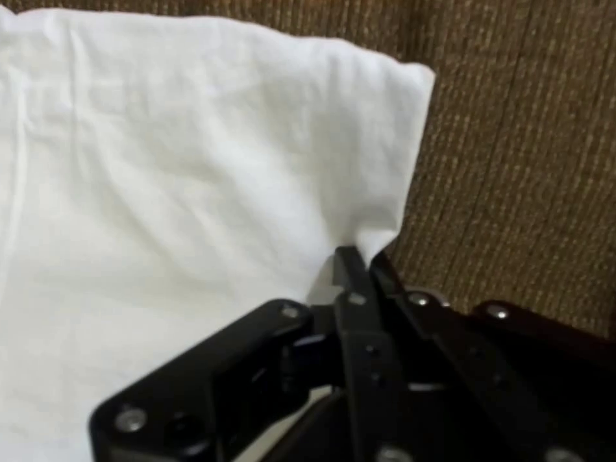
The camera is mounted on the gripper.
Tell me the distance from the viewpoint to point column 488, row 244.
Answer:
161 millimetres
Compute the depth of point column 187, row 85 in camera coordinates.
Answer:
156 millimetres
Check whether point column 78, row 212 lies at a greater depth than point column 347, row 359. True or false?
Answer:
true
